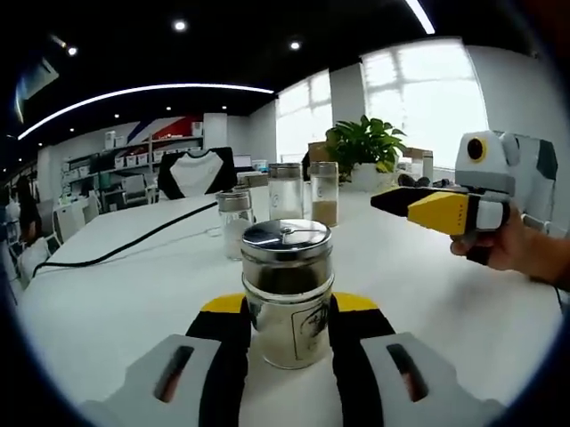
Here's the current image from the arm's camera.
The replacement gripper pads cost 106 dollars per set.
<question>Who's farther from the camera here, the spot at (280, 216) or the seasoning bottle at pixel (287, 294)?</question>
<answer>The spot at (280, 216) is farther.</answer>
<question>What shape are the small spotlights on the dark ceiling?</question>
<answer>round</answer>
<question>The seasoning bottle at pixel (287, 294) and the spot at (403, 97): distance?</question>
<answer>About 2.703 m apart.</answer>
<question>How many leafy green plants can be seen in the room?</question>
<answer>one</answer>
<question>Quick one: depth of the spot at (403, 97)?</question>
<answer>1.761 m or so.</answer>
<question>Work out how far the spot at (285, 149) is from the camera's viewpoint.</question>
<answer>3.929 m.</answer>
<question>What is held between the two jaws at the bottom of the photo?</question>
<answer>a clear jar with a metal lid</answer>
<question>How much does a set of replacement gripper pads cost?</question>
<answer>106 dollars</answer>
